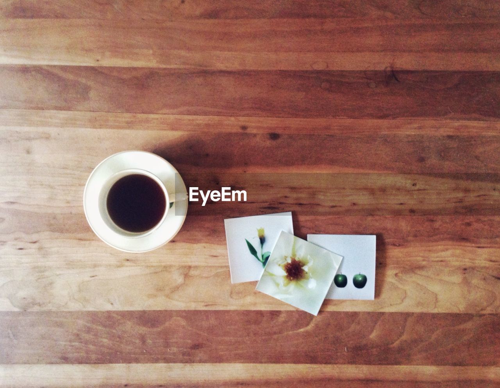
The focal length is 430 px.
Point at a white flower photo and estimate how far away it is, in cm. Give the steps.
Location: (298, 272)
Opposite edges: (267, 263), (330, 282)
Size in the image = sqrt((330 - 267)^2 + (282 - 263)^2) = 66 px
True size: about 9.9 cm
Depth = focal length * true size / size in the image = 430 * 9.9 / 66 = 64.5 cm
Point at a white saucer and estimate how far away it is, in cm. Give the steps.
Location: (147, 166)
Opposite edges: (106, 158), (164, 243)
Size in the image = sqrt((164 - 106)^2 + (243 - 158)^2) = 103 px
True size: about 14.6 cm
Depth = focal length * true size / size in the image = 430 * 14.6 / 103 = 61.0 cm
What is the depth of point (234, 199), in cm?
65.6
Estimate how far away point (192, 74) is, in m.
0.660
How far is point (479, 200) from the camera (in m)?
0.662
